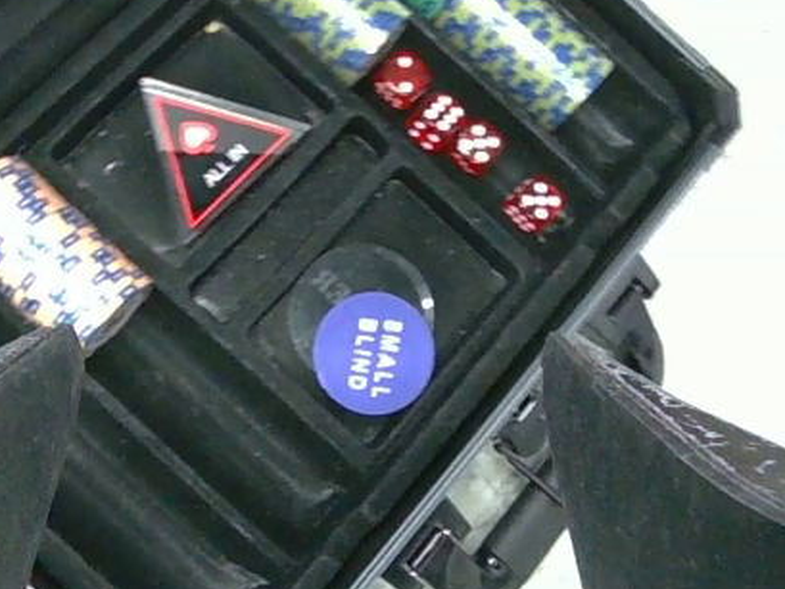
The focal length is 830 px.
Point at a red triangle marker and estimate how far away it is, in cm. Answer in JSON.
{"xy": [221, 141], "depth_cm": 33.6}
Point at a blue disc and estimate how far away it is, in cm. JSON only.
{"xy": [375, 338], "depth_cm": 32.5}
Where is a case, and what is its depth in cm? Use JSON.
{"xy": [250, 497], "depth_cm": 31.5}
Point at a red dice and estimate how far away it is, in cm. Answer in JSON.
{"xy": [532, 208], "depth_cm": 34.1}
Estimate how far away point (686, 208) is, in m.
0.382
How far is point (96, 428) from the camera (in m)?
0.311
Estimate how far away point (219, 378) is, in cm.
32.2
